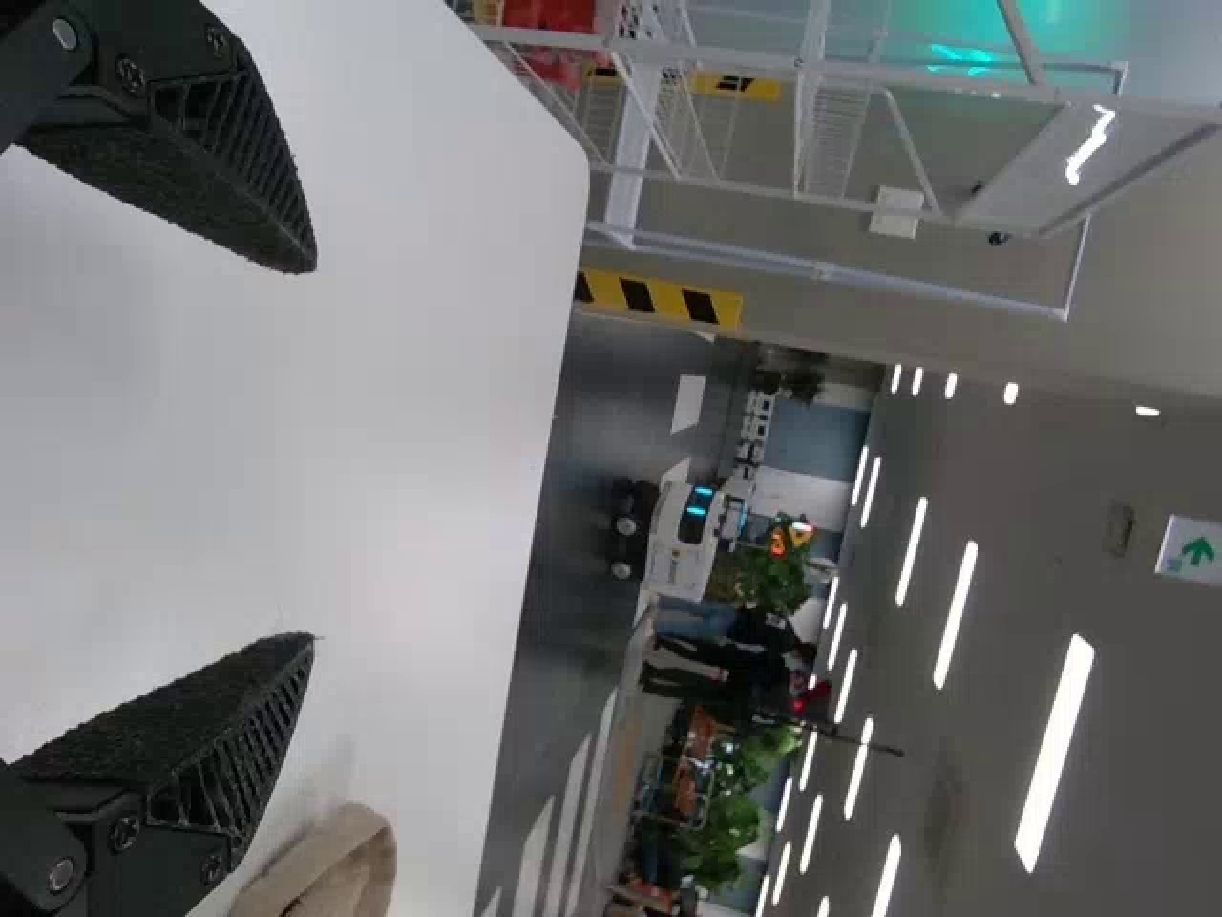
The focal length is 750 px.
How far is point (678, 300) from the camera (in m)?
2.17
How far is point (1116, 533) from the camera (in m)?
3.72
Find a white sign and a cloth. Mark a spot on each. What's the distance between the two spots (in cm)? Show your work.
White sign: pixel (1190, 549), depth: about 271.5 cm
Cloth: pixel (337, 874), depth: about 37.2 cm
Difference in the image plane: about 226.6 cm
Depth difference = 271.5 - 37.2 = 234.3 cm
Straight-line distance = sqrt(difference in the image plane^2 + depth difference^2) = sqrt(226.6^2 + 234.3^2) = 326.0 cm
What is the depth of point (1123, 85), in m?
1.89
